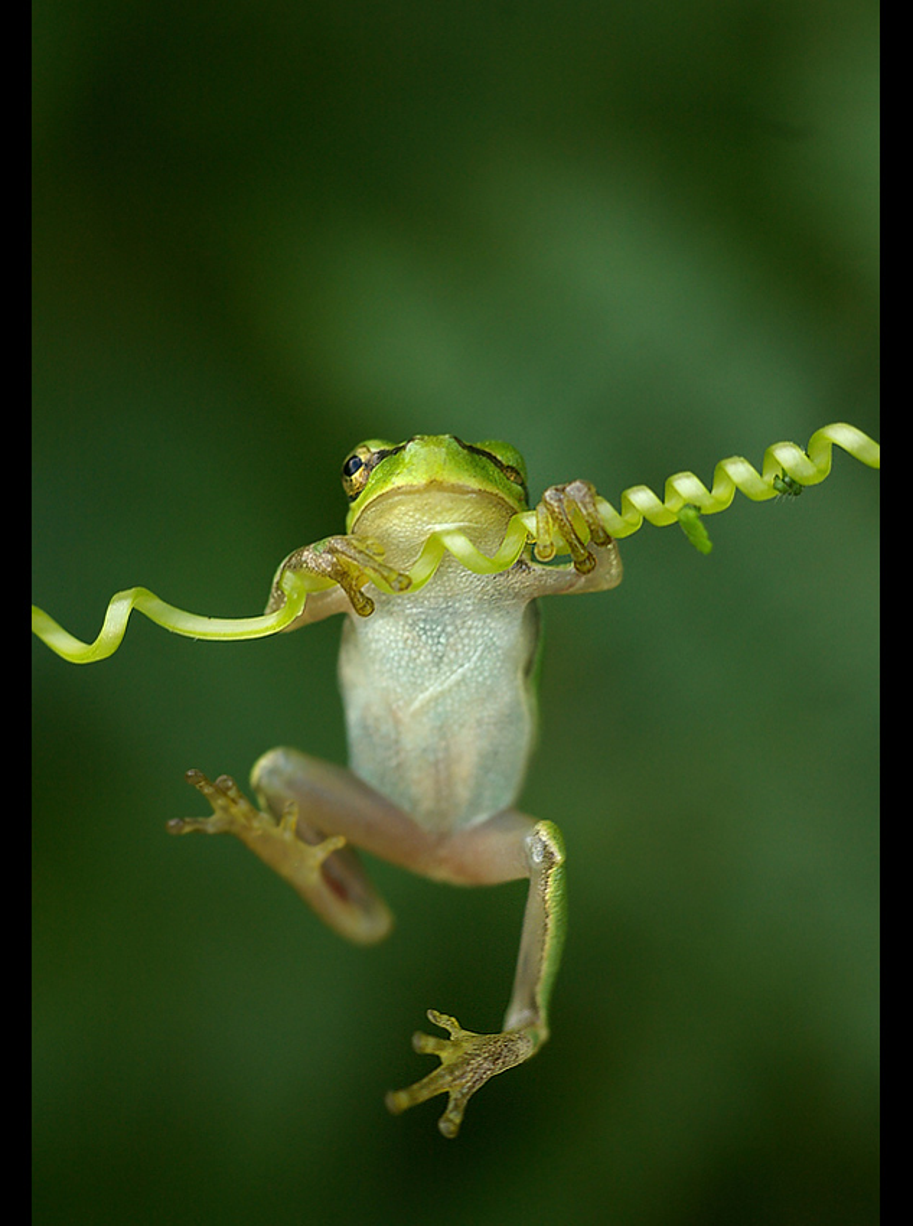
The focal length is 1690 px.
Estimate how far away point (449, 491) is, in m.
0.119
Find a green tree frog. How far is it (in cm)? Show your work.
Location: (430, 723)
Opposite edges: (413, 1104), (447, 434)
Size in pixels = sqrt((447 - 413)^2 + (1104 - 434)^2) = 671 px
Real size ≈ 5.2 cm
Distance from the camera = focal length * real size / size in pixels = 1690 * 5.2 / 671 = 13.1 cm
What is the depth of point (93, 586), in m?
0.147
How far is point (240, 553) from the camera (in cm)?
15.1
